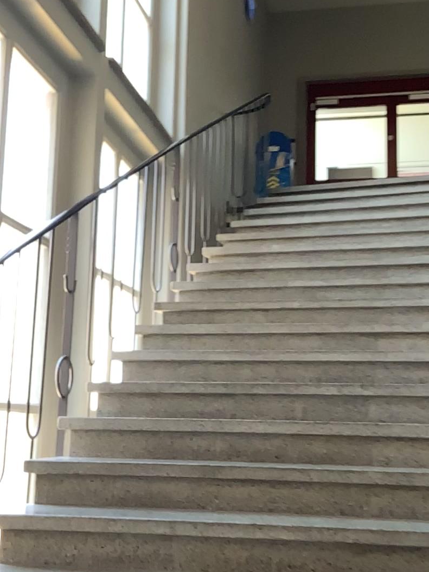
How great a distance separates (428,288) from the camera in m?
4.72

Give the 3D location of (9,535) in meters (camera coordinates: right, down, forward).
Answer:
(-0.68, 0.83, 2.89)

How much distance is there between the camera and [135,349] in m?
4.46

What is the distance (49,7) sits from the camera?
409cm

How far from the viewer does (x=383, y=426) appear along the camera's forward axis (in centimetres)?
352

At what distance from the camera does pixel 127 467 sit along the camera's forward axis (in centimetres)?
334

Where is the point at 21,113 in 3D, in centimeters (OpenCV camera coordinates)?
(-97, -87, 436)

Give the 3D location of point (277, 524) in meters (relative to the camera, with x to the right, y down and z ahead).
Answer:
(0.20, 0.76, 2.78)

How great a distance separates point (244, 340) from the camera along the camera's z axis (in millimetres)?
4381

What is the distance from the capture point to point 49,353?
3.47 m

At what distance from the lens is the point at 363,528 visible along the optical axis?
272 centimetres

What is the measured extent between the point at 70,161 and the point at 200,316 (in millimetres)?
1094

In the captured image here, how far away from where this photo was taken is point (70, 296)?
3.55 m
